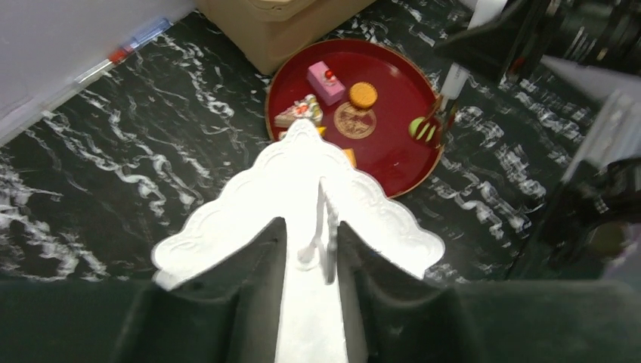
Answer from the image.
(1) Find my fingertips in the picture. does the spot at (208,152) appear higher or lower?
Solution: higher
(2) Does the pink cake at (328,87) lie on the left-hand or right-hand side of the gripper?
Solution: right
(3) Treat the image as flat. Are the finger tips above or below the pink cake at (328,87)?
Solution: below
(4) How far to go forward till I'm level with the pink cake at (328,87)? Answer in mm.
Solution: about 383 mm
